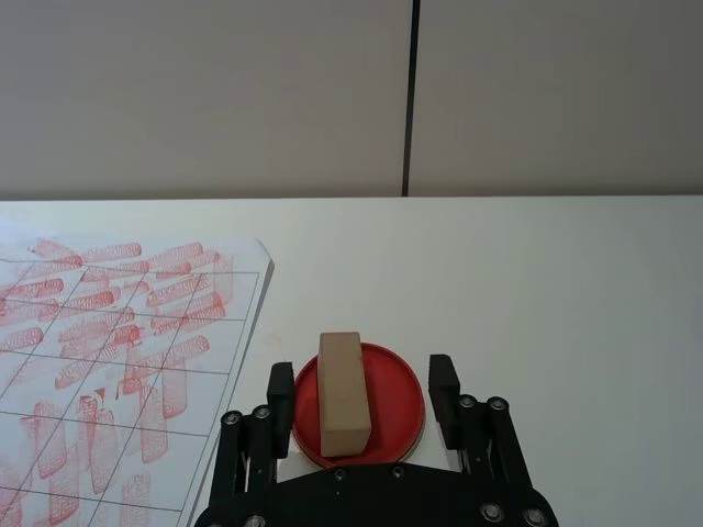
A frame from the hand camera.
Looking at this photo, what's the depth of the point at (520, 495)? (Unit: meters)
0.104
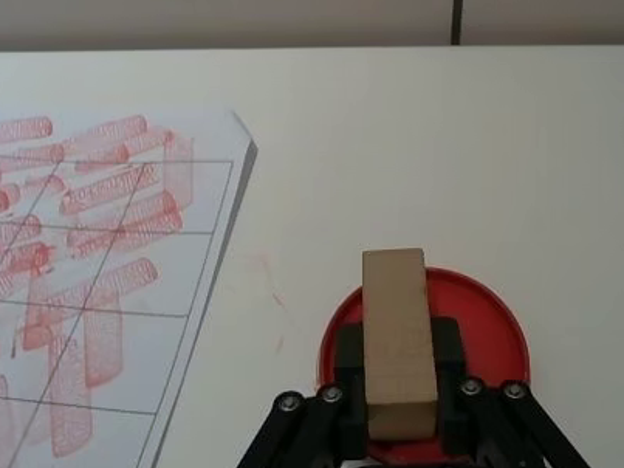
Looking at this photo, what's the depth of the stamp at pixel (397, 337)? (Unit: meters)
0.165
